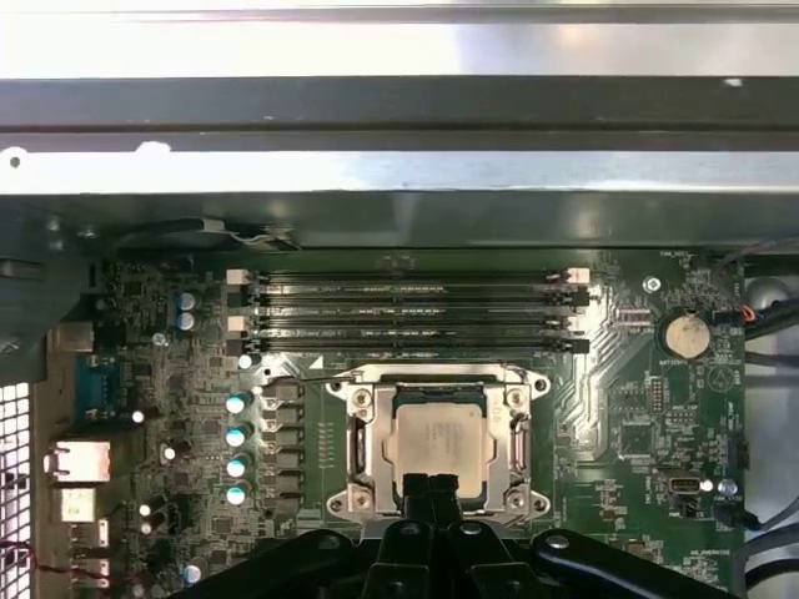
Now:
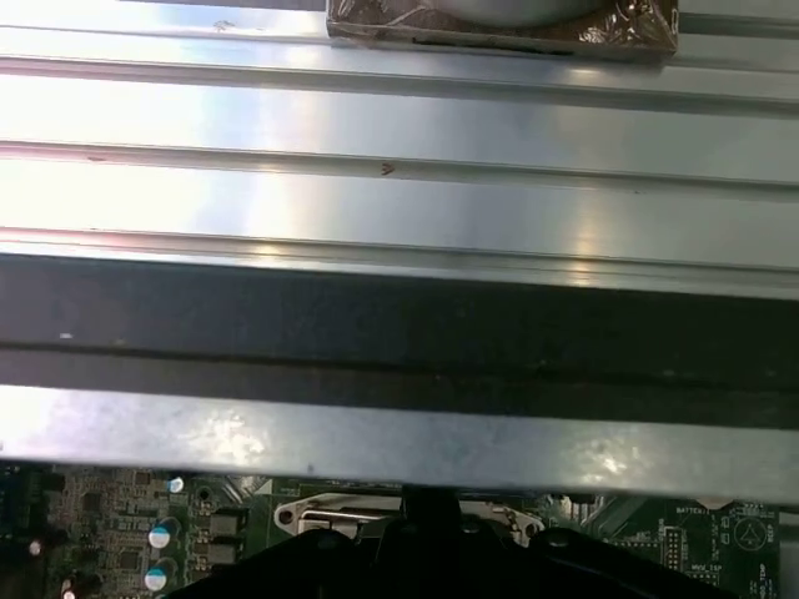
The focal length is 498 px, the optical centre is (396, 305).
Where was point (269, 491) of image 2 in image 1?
[320, 365]
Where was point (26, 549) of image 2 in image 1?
[129, 419]
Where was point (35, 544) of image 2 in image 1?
[137, 413]
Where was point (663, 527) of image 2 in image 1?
[648, 377]
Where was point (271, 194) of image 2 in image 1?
hidden
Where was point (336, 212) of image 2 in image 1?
hidden
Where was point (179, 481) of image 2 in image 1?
[247, 358]
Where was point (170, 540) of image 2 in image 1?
[244, 408]
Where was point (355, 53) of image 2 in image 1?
out of view
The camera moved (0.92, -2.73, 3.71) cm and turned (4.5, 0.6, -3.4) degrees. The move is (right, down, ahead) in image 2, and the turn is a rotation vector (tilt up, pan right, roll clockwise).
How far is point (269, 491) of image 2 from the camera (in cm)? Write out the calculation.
Same point in image 1: (320, 365)
Lens distortion: small
Without the rotation = (320, 365) rotated by (-4.5, -0.6, 3.4) degrees = (309, 400)
Parallax in y = 400 − 491 = -91 px
Pixels from centre = 400 − 305 = 95 px
Depth = (focal length × move down − pixels from centre × move ahead) ÷ parallax = (498 × (-2.73) − 95 × 3.71) ÷ (-91) = (-1359.54 − 352.45) ÷ (-91) = -1711.99 ÷ (-91) = 18.8 cm
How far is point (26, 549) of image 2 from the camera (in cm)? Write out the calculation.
Same point in image 1: (129, 419)
Lens distortion: small
Without the rotation = (129, 419) rotated by (-4.5, -0.6, 3.4) degrees = (109, 445)
Parallax in y = 445 − 549 = -104 px
Pixels from centre = 445 − 305 = 140 px
Depth = (focal length × move down − pixels from centre × move ahead) ÷ parallax = (498 × (-2.73) − 140 × 3.71) ÷ (-104) = (-1359.54 − 519.4) ÷ (-104) = -1878.94 ÷ (-104) = 18.1 cm
